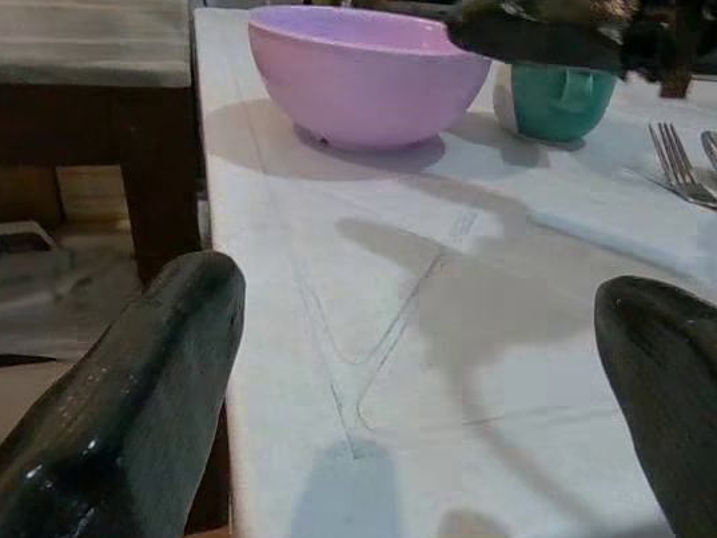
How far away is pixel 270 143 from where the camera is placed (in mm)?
318

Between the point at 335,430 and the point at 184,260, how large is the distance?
0.074 meters

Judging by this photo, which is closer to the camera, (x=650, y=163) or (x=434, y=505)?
(x=434, y=505)

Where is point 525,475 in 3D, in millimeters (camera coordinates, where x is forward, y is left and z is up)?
(140, -43, -54)

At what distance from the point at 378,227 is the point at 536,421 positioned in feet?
0.379

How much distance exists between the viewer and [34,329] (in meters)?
0.841

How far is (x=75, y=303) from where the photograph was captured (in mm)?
880

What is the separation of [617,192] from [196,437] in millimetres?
291

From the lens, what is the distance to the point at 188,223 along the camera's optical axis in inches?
21.49

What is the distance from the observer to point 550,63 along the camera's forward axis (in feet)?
0.627

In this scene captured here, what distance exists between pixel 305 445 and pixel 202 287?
72mm

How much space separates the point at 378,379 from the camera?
0.165 meters

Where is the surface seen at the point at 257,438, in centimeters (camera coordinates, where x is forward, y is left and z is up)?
(14.5, 2.7, -4.5)

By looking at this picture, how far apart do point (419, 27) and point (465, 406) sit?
11.45 inches

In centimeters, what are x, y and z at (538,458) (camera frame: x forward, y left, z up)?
(14.5, -4.9, -5.1)

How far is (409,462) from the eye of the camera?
140 millimetres

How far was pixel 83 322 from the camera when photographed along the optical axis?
0.858 meters

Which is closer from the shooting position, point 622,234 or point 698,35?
point 698,35

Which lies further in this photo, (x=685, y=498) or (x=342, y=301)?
(x=342, y=301)

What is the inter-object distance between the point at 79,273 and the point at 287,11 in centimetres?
74.2

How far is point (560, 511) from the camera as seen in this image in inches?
5.19

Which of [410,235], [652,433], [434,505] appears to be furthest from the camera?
[410,235]

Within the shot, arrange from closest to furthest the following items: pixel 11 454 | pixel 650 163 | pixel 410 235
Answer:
1. pixel 11 454
2. pixel 410 235
3. pixel 650 163
